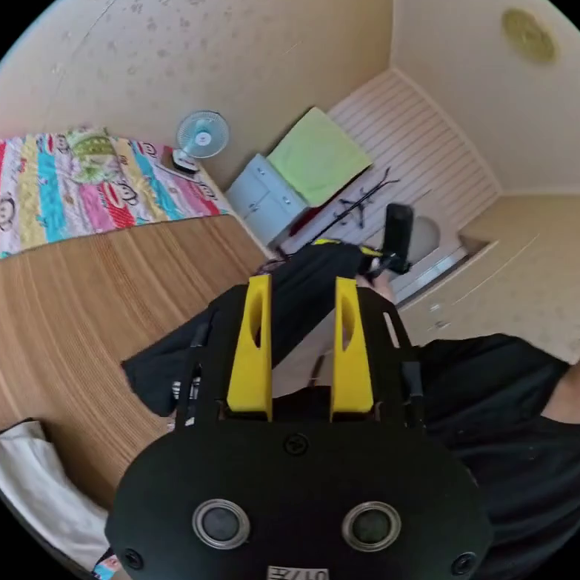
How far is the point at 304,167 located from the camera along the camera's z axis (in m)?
1.87

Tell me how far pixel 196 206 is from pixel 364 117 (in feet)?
6.41

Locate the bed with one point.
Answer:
[58,334]

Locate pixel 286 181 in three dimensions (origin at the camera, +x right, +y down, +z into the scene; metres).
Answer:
(-0.049, -1.077, 1.918)

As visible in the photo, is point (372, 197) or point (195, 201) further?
point (372, 197)

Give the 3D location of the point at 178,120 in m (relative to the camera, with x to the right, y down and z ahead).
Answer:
(-0.739, -1.058, 0.957)

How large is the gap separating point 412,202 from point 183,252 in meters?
2.14

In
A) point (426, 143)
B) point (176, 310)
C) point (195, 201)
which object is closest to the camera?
point (176, 310)

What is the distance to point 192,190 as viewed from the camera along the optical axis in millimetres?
1102

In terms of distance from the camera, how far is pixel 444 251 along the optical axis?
6.264 ft

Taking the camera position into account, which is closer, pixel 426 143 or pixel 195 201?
pixel 195 201

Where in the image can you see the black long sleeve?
[296, 305]

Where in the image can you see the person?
[524,424]

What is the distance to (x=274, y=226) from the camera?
204.4 cm

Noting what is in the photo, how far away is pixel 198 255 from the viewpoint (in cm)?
90.7

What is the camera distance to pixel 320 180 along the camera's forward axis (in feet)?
6.17

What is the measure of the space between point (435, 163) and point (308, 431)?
2.54m

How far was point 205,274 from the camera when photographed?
0.88 metres

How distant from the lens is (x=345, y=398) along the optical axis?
0.06m

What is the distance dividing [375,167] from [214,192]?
5.308 ft
